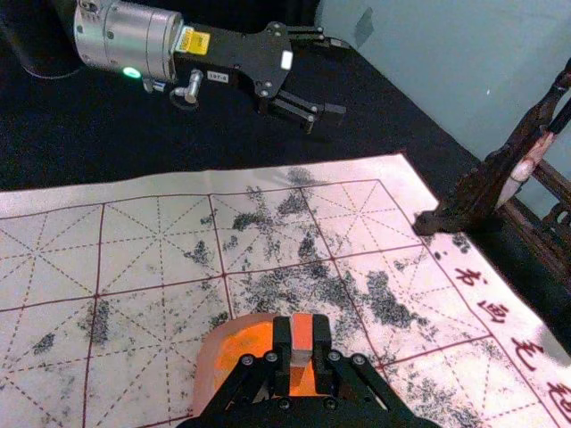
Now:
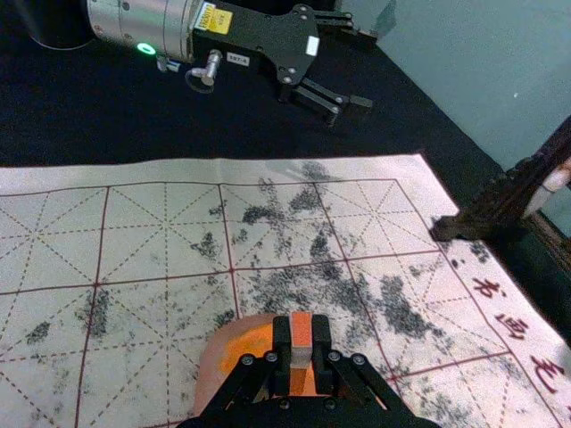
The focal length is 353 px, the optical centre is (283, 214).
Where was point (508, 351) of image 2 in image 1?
[490, 335]
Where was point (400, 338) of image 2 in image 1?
[386, 328]
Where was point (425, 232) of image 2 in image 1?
[408, 227]
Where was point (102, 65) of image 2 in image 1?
[92, 88]
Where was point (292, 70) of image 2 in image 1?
[268, 84]
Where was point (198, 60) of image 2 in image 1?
[181, 80]
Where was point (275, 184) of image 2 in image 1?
[262, 191]
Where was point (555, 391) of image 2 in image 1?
[534, 369]
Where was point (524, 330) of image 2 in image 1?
[504, 314]
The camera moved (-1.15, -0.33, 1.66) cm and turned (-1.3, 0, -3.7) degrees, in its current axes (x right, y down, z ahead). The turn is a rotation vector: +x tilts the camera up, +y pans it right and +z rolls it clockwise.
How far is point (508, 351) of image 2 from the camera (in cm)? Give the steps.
Same point in image 1: (490, 335)
Lens distortion: small
With the camera's turn undone = (490, 335) rotated by (1.3, 0, 3.7) degrees = (480, 339)
Parallax in x = 480 - 508 = -28 px
Pixels from centre = 480 - 283 = 197 px
Depth = (focal length * move right - pixels from centre * move ahead) / parallax = (353 * (-1.15) - 197 * 1.66) / (-28) = (-405.95 - 327.02) / (-28) = -732.97 / (-28) = 26.2 cm
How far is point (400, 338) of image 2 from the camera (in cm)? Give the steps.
Same point in image 1: (386, 328)
Lens distortion: small
With the camera's turn undone = (386, 328) rotated by (1.3, 0, 3.7) degrees = (378, 326)
Parallax in x = 378 - 400 = -22 px
Pixels from centre = 378 - 283 = 95 px
Depth = (focal length * move right - pixels from centre * move ahead) / parallax = (353 * (-1.15) - 95 * 1.66) / (-22) = (-405.95 - 157.7) / (-22) = -563.65 / (-22) = 25.6 cm
